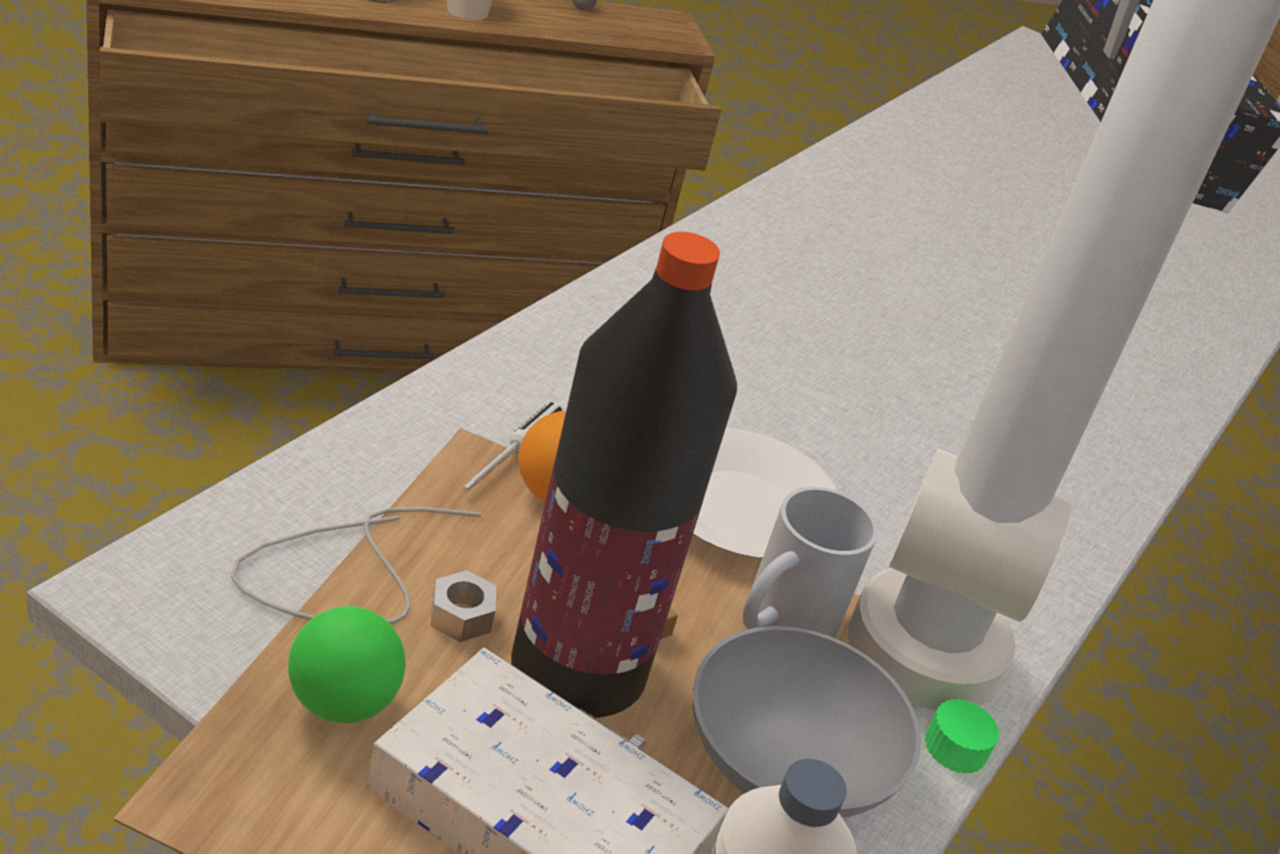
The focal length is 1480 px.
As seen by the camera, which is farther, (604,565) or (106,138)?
(106,138)

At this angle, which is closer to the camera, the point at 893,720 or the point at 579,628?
the point at 579,628

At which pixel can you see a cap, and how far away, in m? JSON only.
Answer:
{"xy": [961, 736], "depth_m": 0.925}

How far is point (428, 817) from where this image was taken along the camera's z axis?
805mm

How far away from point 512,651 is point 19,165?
2.21 m

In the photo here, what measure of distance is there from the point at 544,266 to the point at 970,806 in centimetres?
161.3

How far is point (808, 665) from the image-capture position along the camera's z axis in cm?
94.3

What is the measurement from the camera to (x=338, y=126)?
79.89 inches

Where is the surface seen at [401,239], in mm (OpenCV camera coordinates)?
(-374, -294, 2314)

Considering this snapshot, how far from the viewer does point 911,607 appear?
96.1 cm

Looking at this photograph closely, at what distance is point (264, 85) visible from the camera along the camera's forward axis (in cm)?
196.8

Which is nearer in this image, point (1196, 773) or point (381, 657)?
point (381, 657)

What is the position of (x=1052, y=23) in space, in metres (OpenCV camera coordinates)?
(0.312, -0.305, 1.115)

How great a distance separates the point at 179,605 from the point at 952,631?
48.7 centimetres

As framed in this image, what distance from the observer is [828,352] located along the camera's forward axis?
128.8 cm

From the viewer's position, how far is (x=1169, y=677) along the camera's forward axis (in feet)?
7.52

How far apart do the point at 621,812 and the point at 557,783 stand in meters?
0.04

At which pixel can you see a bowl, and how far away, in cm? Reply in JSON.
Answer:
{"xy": [804, 713], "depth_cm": 93.5}

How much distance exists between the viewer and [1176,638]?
7.780 ft
